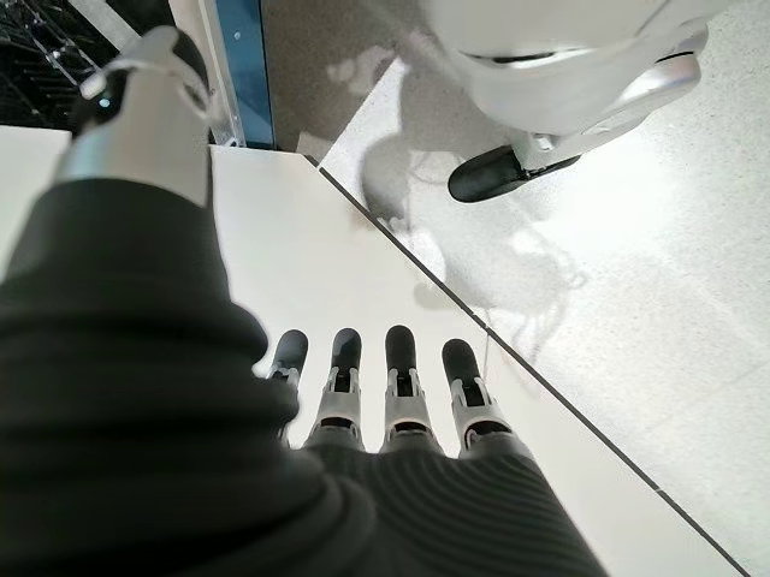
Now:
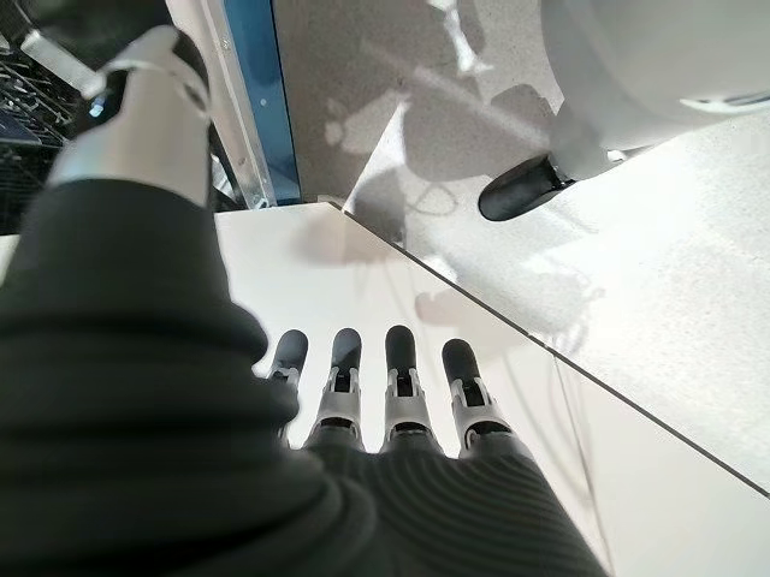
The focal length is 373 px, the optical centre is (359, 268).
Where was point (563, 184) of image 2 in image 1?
[527, 175]
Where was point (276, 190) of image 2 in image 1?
[246, 129]
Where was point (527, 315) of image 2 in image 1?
[474, 296]
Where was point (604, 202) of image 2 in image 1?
[564, 200]
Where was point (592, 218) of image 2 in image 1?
[550, 213]
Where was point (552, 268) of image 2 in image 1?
[505, 255]
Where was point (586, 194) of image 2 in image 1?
[547, 187]
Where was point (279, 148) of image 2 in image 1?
[250, 83]
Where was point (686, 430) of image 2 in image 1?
[595, 420]
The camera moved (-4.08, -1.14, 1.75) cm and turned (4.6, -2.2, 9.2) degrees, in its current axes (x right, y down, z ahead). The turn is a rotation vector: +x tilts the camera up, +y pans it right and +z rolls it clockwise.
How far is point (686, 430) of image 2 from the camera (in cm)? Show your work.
Match in image 1: (595, 420)
Lens distortion: too large to triangulate
Estimated depth ≈ 59.3 cm
